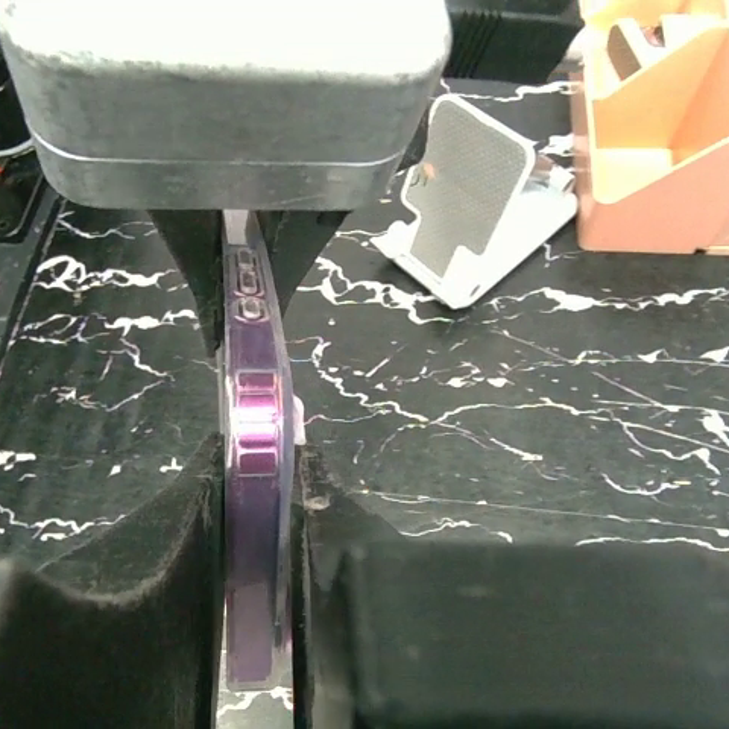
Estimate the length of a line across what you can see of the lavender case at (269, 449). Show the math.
True size ≈ 1.1 cm
Endpoints: (227, 450), (293, 449)
Size in the image = sqrt((293 - 227)^2 + (450 - 449)^2) = 66 px
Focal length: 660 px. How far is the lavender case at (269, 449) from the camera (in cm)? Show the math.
Distance = focal length * true size / size in the image = 660 * 1.1 / 66 = 11.0 cm
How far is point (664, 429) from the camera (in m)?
0.34
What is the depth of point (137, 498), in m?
0.36
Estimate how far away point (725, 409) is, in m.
0.34
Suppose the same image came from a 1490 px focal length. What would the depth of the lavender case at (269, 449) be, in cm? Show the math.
Distance = focal length * true size / size in the image = 1490 * 1.1 / 66 = 24.8 cm
